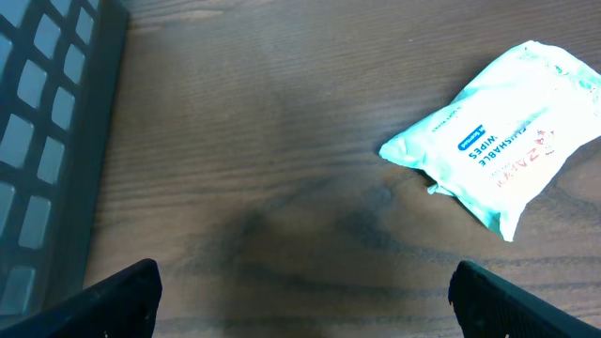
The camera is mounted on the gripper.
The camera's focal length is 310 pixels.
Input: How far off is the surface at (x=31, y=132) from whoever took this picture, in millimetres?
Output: 164 millimetres.
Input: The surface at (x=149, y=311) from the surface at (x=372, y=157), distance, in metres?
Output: I'd say 0.153 metres.
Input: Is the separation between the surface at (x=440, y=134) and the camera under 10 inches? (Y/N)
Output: Y.
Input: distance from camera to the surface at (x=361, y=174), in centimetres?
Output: The depth is 19.9 centimetres.
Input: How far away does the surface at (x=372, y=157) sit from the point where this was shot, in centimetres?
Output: Roughly 20.2 centimetres from the viewpoint.
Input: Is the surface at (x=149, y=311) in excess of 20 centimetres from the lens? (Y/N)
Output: N.
